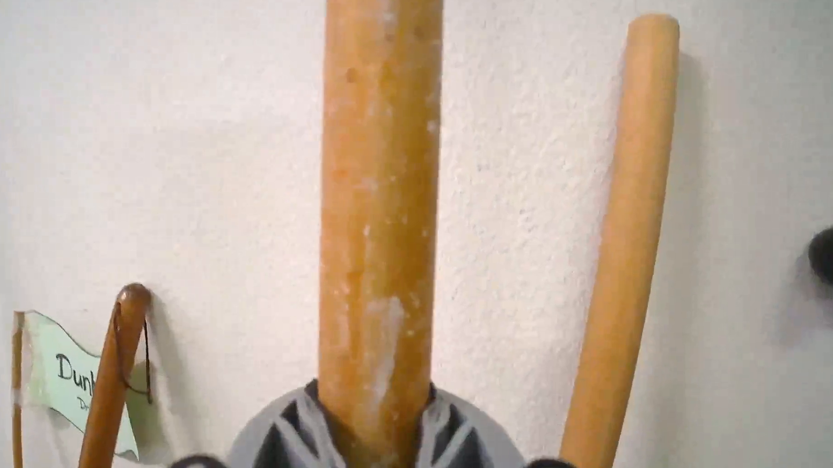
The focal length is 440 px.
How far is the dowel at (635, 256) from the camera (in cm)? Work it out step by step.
Actual size ≈ 3.0 cm
Opposite edges: (599, 251), (655, 260)
Size in the image = √((655 - 599)² + (260 - 251)²) = 57 px
Depth = focal length · actual size / size in the image = 440 · 3.0 / 57 = 23.2 cm
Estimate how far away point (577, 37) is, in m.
0.264
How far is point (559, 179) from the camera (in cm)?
28.5
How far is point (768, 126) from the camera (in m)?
0.232
